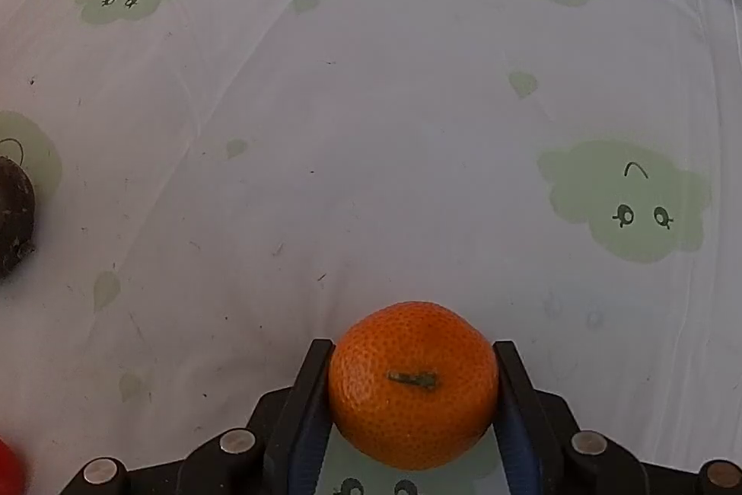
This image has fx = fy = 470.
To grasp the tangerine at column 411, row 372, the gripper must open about 38 mm.
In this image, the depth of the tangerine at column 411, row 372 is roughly 95 mm.
